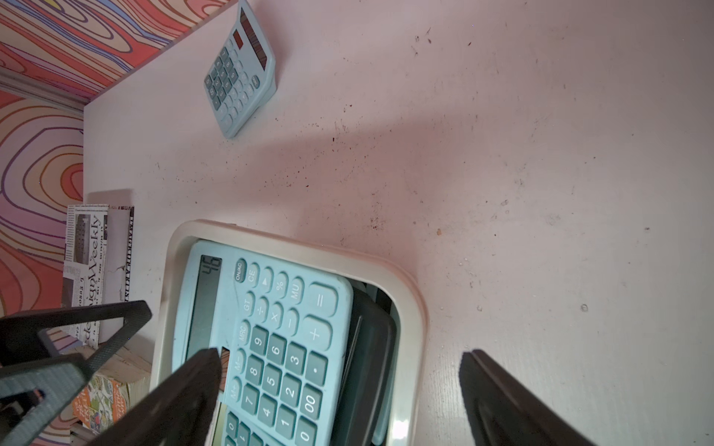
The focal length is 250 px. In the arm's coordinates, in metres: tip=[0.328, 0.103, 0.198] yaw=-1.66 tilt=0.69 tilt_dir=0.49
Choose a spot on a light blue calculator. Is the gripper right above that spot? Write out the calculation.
Light blue calculator: pixel (261, 307)
Going straight down, the gripper lands at: (390, 319)
Offset right in the picture: about -0.101 m
Offset up in the picture: about -0.002 m
Picture right, in the arm's axes = (cos(yaw), sin(yaw)) = (cos(-1.66), sin(-1.66)) = (-0.089, -0.996)
Picture up, in the arm's axes = (-sin(yaw), cos(yaw)) = (0.996, -0.089)
Move = offset right * picture right + offset up * picture up = -0.101 * (-0.089, -0.996) + (-0.002) * (0.996, -0.089) = (0.007, 0.101) m
Target = tip + move = (0.328, 0.103) + (0.007, 0.101) = (0.335, 0.204) m
Distance to move = sqrt(0.007^2 + 0.101^2) = 0.101 m
Lined up (within 0.02 m)? 0.101 >= 0.02, so no
